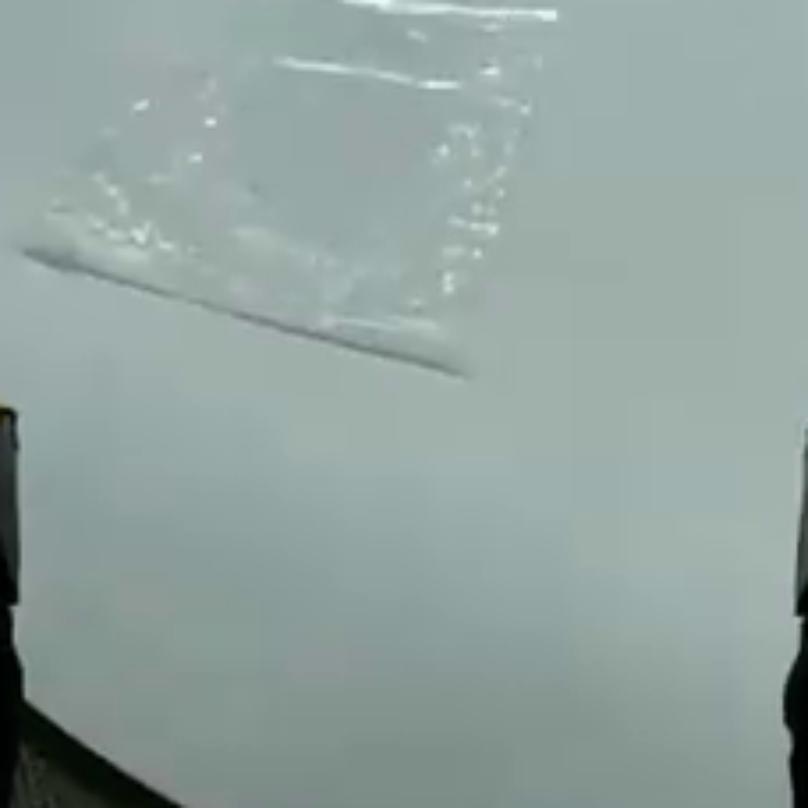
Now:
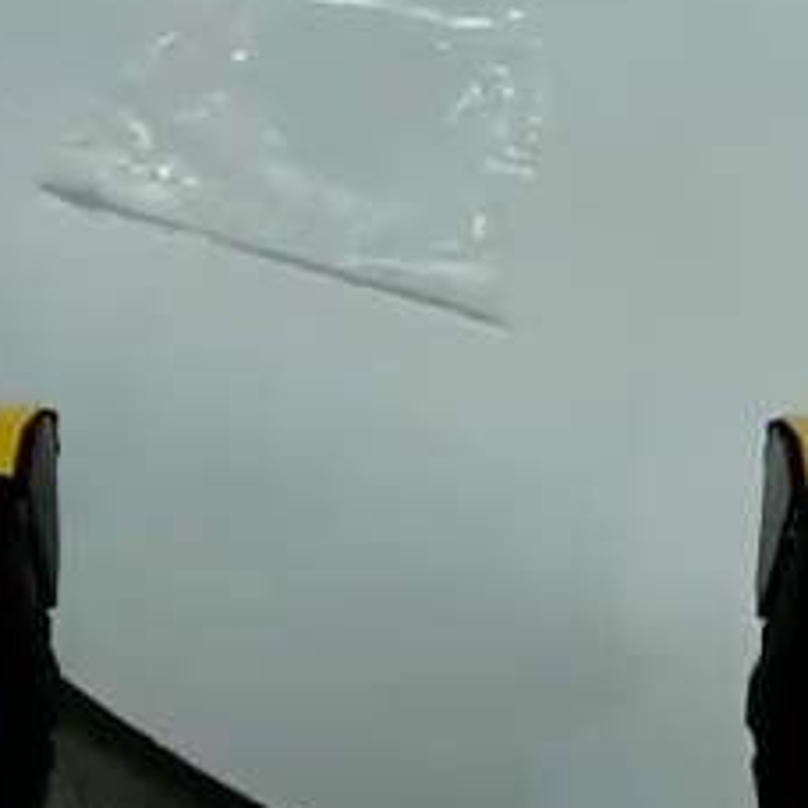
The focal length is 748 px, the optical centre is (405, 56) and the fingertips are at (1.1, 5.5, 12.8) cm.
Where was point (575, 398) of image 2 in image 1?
[549, 446]
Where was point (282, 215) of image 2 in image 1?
[256, 277]
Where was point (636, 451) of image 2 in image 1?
[611, 496]
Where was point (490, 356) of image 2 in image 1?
[464, 407]
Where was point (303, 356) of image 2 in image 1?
[278, 411]
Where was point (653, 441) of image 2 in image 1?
[629, 485]
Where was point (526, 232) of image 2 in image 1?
[498, 284]
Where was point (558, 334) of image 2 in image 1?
[529, 385]
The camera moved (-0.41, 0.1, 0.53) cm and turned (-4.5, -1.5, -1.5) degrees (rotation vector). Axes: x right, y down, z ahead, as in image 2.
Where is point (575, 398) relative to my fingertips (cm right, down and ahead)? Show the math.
Same point in image 1: (549, 446)
Lens distortion: too large to triangulate
Estimated depth ≈ 17.8 cm
Right of the camera ≈ 4.5 cm
Down from the camera ≈ 9.0 cm
From the fingertips = (right, down, depth) - fingertips = (4.5, 9.0, 17.8) - (1.1, 5.5, 12.8) = (3.4, 3.5, 5.0) cm
Between the fingers? no
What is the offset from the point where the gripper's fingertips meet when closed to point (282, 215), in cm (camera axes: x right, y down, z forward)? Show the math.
Same point in image 1: (256, 277)
Lens distortion: small
Without the rotation = (256, 277) rotated by (4.5, 1.5, 1.5) degrees = (274, 210)
Shift in x = 274 - 282 = -8 px, too small to triangulate
Estimated depth ≈ 23.3 cm
Right of the camera ≈ -3.9 cm
Down from the camera ≈ 5.1 cm
From the fingertips = (right, down, depth) - fingertips = (-3.9, 5.1, 23.3) - (1.1, 5.5, 12.8) = (-5.0, -0.4, 10.5) cm
Between the fingers? no
